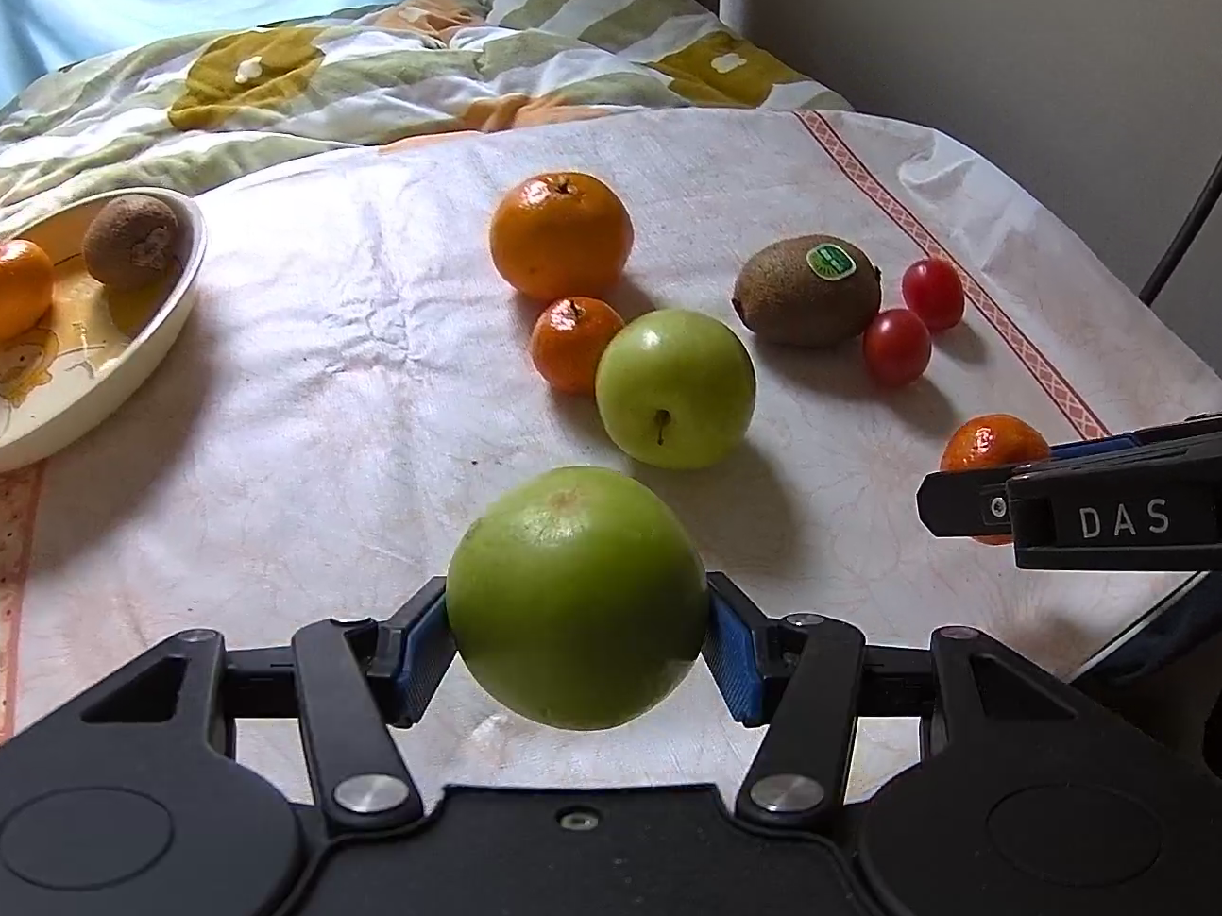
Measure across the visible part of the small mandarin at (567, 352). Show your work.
Real size ~ 3.7 cm
Edges: (552, 388), (591, 297)
Size in pixels = sqrt((591 - 552)**2 + (388 - 297)**2) = 99 px
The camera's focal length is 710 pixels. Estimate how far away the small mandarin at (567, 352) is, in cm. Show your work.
Depth = focal length * real size / size in pixels = 710 * 3.7 / 99 = 26.5 cm
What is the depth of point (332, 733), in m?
0.072
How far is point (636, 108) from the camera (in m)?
0.776
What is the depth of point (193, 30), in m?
1.180
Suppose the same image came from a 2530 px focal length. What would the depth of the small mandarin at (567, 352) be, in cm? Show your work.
Depth = focal length * real size / size in pixels = 2530 * 3.7 / 99 = 94.6 cm
